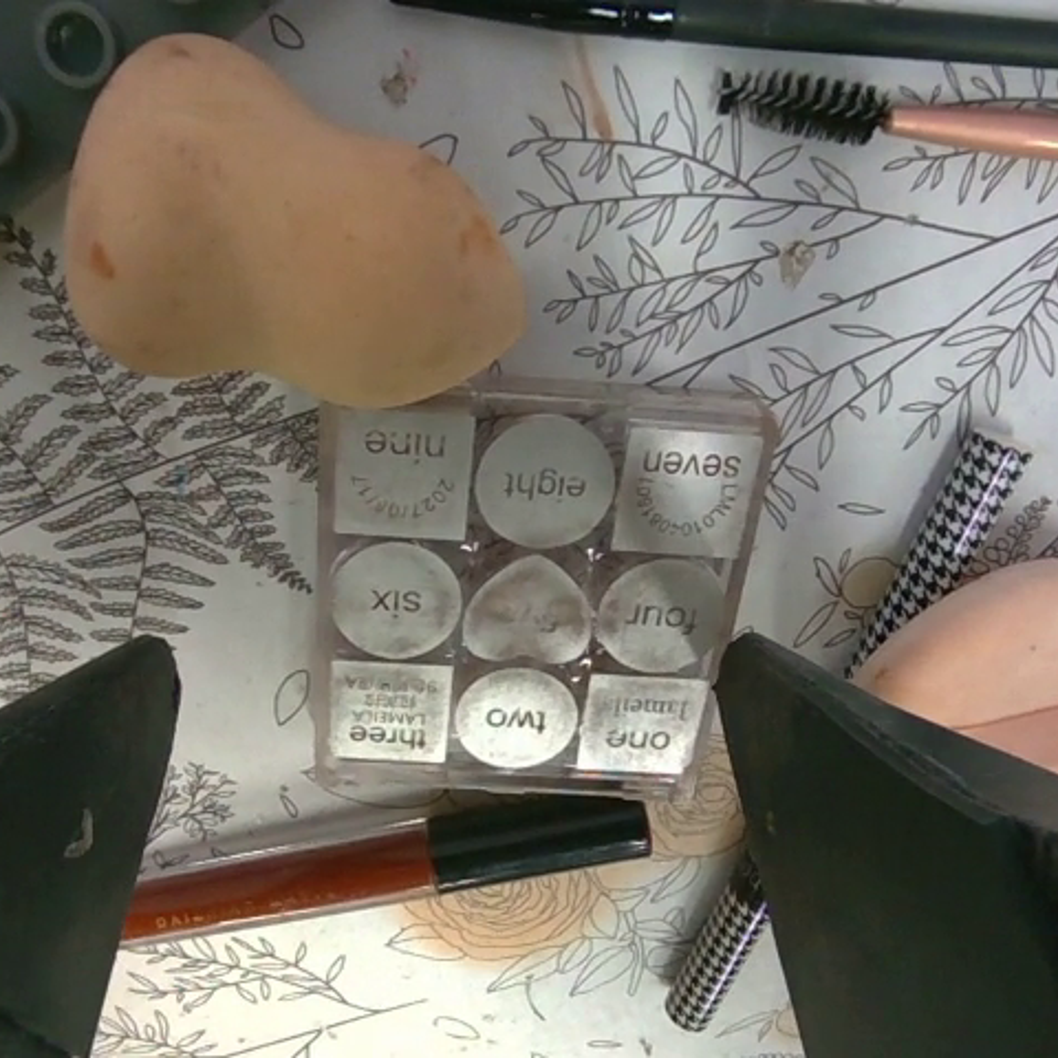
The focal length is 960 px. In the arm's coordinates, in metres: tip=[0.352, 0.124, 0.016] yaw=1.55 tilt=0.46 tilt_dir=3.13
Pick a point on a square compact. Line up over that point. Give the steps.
Square compact: at (536, 505)
Spot straight below the gripper: (446, 656)
Offset right in the picture ≈ 0.013 m
Offset up in the picture ≈ 0.025 m
Picture right, in the arm's axes = (cos(yaw), sin(yaw)) = (cos(1.55), sin(1.55)) = (0.021, 1.000)
Picture up, in the arm's axes = (-sin(yaw), cos(yaw)) = (-1.000, 0.021)
Move = offset right · picture right + offset up · picture up = 0.013 · (0.021, 1.000) + 0.025 · (-1.000, 0.021) = (-0.025, 0.014) m
Goal = tip + move = (0.352, 0.124) + (-0.025, 0.014) = (0.327, 0.138) m
Distance to move = √((-0.025)² + 0.014²) = 0.029 m
Lined up to begin with (within 0.02 m)? 0.029 ≥ 0.02, so no
